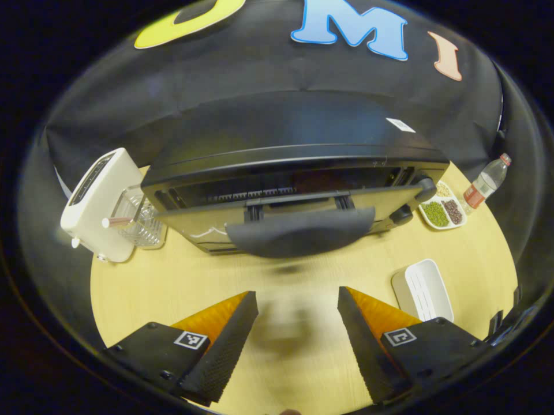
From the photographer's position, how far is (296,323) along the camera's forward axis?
0.652 ft

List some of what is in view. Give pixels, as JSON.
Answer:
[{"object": "electric oven", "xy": [292, 155]}]

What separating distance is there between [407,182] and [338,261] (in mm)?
161

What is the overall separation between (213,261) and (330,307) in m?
0.189

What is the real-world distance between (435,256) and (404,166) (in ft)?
0.778

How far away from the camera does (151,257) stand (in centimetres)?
27.5

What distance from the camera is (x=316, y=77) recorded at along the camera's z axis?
1.178ft

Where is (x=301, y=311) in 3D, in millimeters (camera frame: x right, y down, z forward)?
(30, 159, 210)

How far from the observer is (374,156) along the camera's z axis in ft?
0.441

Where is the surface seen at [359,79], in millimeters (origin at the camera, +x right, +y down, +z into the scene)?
(220, -419, 363)

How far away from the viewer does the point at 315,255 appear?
0.260 meters

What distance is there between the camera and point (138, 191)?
10.81 inches

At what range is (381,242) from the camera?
263mm

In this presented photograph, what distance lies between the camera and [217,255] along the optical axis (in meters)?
0.271

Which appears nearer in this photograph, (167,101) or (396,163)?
(396,163)

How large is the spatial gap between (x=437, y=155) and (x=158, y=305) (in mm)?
455

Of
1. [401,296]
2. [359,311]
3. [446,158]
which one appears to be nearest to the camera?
[359,311]

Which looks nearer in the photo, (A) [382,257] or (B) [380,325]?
(B) [380,325]
